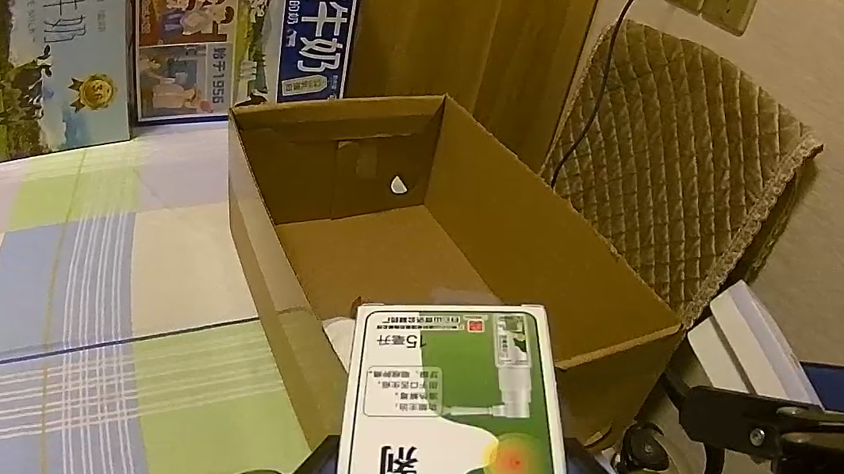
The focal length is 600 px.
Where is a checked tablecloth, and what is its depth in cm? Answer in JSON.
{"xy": [33, 357], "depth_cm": 37.3}
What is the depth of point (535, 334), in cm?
15.5
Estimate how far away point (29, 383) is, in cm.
35.7
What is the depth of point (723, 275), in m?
0.74
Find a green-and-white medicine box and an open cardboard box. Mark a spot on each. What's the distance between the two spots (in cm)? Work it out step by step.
Green-and-white medicine box: at (454, 452), depth ≈ 12.9 cm
Open cardboard box: at (628, 310), depth ≈ 38.9 cm
Gap across the image ≈ 12.1 cm
Depth gap = 38.9 − 12.9 = 26.0 cm
Distance = √(gap across the image² + depth gap²) = √(12.1² + 26.0²) = 28.7 cm
